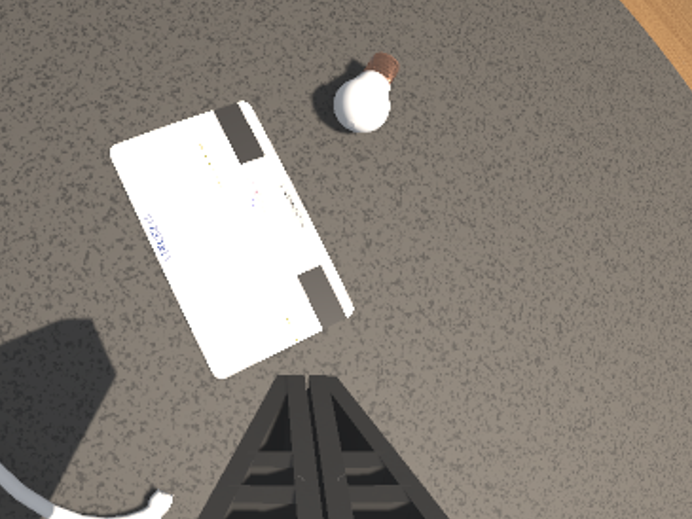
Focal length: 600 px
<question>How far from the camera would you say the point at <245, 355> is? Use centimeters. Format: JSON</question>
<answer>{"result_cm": 18.5}</answer>
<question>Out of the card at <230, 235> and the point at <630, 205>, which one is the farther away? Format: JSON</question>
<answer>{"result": "point at <630, 205>"}</answer>
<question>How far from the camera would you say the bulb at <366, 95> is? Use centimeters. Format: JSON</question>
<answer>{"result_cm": 20.7}</answer>
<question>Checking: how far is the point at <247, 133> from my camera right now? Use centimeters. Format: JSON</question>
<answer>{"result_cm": 20.6}</answer>
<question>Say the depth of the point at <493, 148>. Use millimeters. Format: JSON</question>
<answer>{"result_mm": 251}</answer>
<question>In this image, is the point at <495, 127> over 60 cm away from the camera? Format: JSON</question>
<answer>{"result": false}</answer>
